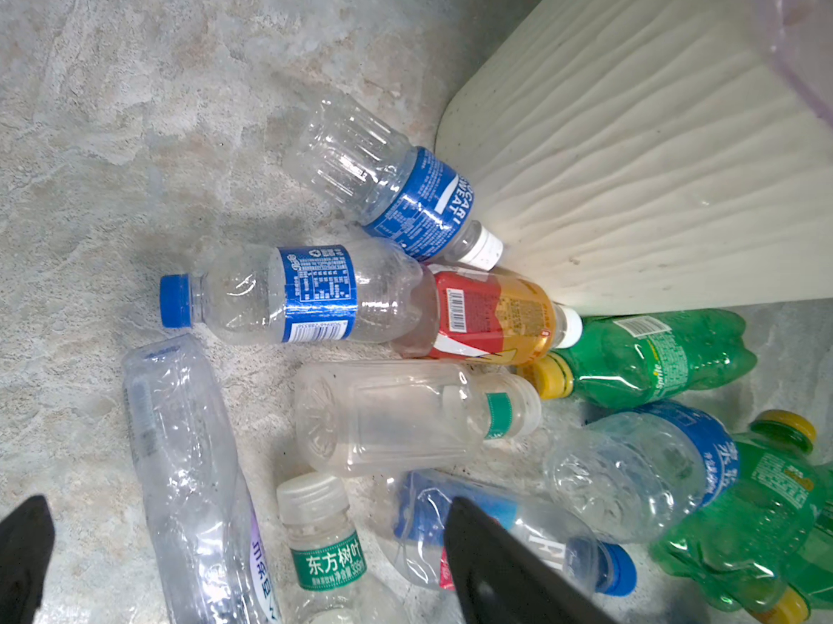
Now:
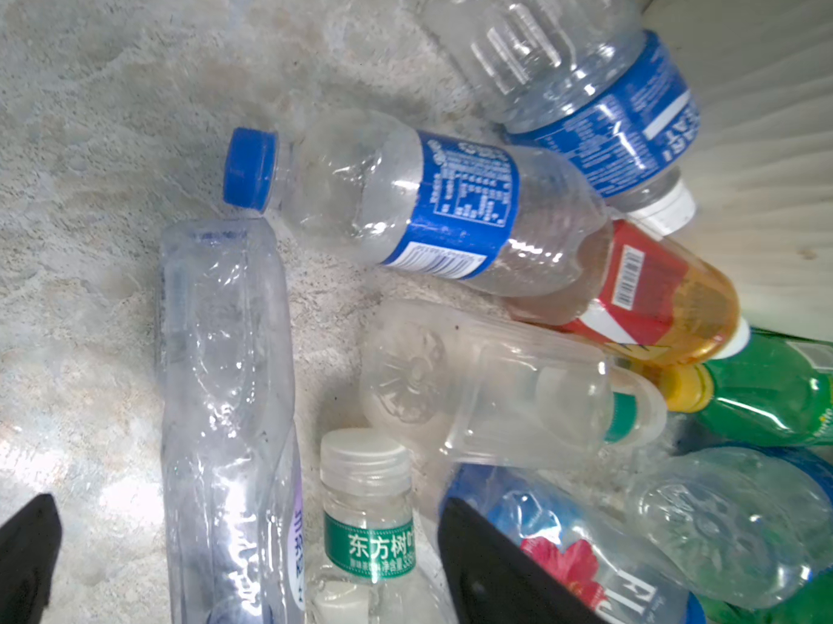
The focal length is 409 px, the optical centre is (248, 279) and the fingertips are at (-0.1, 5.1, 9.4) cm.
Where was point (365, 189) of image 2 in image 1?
[252, 297]
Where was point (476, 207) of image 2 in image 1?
[328, 290]
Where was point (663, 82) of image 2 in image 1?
[435, 178]
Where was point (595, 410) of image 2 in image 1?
[469, 413]
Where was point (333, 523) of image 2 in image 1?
[296, 554]
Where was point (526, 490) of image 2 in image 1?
[433, 488]
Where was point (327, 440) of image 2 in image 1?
[281, 488]
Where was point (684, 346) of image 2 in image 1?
[526, 346]
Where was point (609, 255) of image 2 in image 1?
[437, 297]
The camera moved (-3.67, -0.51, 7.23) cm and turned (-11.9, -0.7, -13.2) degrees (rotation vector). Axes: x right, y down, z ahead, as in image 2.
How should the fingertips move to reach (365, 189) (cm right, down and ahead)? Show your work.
In image 1: (252, 297)
Lens distortion: small
Without the rotation = (252, 297) rotated by (11.9, 0.7, 13.2) degrees = (263, 213)
Shift in x = 263 - 365 = -102 px
Pixels from centre = 263 - 248 = 15 px
Depth = (focal length * move right - pixels from centre * move ahead) / shift = (409 * (-3.67) - 15 * 7.23) / (-102) = (-1501.03 - 108.45) / (-102) = -1609.48 / (-102) = 15.8 cm
Right of the camera ≈ 4.5 cm
Down from the camera ≈ -3.3 cm
Offset = (right, down, depth) - fingertips = (4.5, -3.3, 15.8) - (-0.1, 5.1, 9.4) = (4.6, -8.4, 6.4) cm
Between the fingers? no
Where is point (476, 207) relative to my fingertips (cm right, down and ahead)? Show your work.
In image 1: (328, 290)
Lens distortion: small
Without the rotation = (328, 290) rotated by (11.9, 0.7, 13.2) degrees = (339, 224)
Shift in x = 339 - 476 = -137 px
Pixels from centre = 339 - 248 = 91 px
Depth = (focal length * move right - pixels from centre * move ahead) / shift = (409 * (-3.67) - 91 * 7.23) / (-137) = (-1501.03 - 657.93) / (-137) = -2158.96 / (-137) = 15.8 cm
Right of the camera ≈ 8.9 cm
Down from the camera ≈ -2.6 cm
Offset = (right, down, depth) - fingertips = (8.9, -2.6, 15.8) - (-0.1, 5.1, 9.4) = (9.0, -7.7, 6.4) cm
Between the fingers? no
